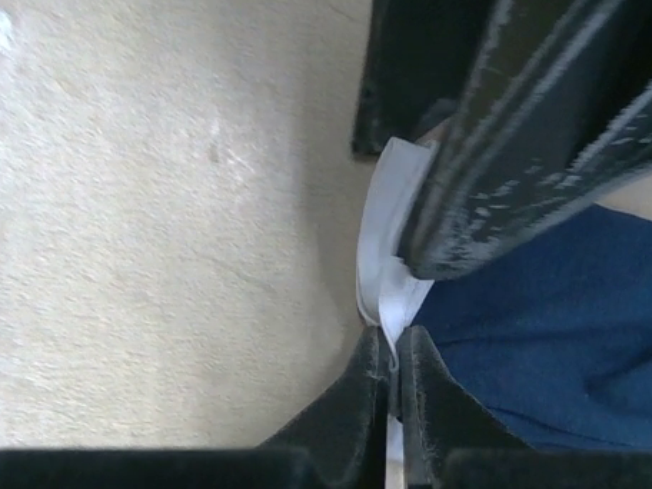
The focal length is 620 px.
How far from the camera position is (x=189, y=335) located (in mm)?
144

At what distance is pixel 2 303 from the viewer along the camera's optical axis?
136mm

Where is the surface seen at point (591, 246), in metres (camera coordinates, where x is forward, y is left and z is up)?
(0.167, -0.074, -0.001)

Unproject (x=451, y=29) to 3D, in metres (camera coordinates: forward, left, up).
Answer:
(0.134, -0.027, 0.046)

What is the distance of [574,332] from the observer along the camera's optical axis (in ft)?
0.525

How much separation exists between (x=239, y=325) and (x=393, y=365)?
0.145 ft

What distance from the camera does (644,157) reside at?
104mm

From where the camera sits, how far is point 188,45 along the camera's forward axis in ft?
0.499

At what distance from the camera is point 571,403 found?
0.156 m

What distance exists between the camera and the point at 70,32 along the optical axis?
0.478ft

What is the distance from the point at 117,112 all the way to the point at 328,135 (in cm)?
4.8

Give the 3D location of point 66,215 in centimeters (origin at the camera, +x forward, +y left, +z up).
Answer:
(14.1, 5.5, 0.6)

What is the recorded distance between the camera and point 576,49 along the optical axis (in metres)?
0.075

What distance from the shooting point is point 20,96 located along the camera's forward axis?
142 mm

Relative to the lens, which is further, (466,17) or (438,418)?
(466,17)

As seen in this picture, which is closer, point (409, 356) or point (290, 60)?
point (409, 356)

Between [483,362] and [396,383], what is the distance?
5.2cm

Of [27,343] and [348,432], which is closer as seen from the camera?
[348,432]

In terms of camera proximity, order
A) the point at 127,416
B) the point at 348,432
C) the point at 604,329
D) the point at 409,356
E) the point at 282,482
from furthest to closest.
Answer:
the point at 604,329 → the point at 127,416 → the point at 409,356 → the point at 348,432 → the point at 282,482

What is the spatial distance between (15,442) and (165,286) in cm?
4.3

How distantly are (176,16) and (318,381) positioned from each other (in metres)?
0.092

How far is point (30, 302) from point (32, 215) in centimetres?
1.8

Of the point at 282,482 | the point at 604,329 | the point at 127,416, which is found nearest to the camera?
the point at 282,482
